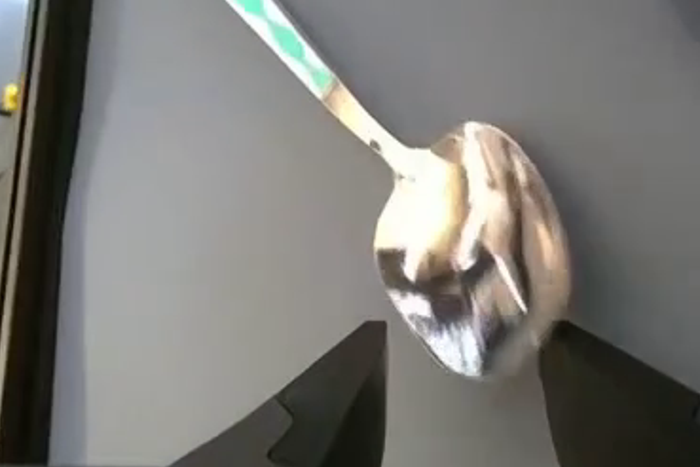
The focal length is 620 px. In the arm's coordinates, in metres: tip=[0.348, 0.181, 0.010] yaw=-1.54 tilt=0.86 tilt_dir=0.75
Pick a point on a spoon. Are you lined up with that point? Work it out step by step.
Spoon: at (469, 232)
Going straight down, the gripper lands at: (462, 344)
Offset right in the picture ≈ 0.004 m
Offset up in the picture ≈ 0.020 m
Picture right, in the arm's axes = (cos(yaw), sin(yaw)) = (cos(-1.54), sin(-1.54)) = (0.031, -1.000)
Picture up, in the arm's axes = (-sin(yaw), cos(yaw)) = (1.000, 0.031)
Move = offset right · picture right + offset up · picture up = 0.004 · (0.031, -1.000) + 0.020 · (1.000, 0.031) = (0.020, -0.003) m
Goal = tip + move = (0.348, 0.181) + (0.020, -0.003) = (0.368, 0.178) m
Length of the move = √(0.020² + (-0.003)²) = 0.02022 m
Lined up (within 0.02 m)? 0.02022 ≥ 0.02, so no
